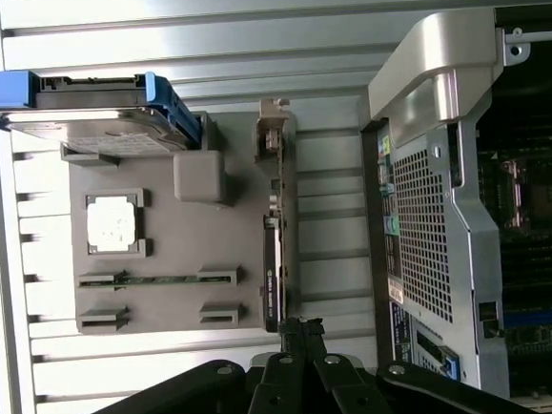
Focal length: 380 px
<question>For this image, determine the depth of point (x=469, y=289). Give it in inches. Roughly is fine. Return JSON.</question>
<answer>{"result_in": 8}</answer>
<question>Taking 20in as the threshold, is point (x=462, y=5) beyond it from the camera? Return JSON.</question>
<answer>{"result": false}</answer>
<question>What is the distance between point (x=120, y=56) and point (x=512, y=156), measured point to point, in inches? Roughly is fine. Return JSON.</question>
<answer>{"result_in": 15}</answer>
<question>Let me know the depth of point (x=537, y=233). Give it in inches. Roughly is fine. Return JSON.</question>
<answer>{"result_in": 14}</answer>
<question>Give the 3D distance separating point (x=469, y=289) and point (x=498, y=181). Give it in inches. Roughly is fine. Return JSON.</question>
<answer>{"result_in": 8}</answer>
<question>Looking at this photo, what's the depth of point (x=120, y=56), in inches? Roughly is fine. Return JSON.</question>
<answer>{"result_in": 15}</answer>
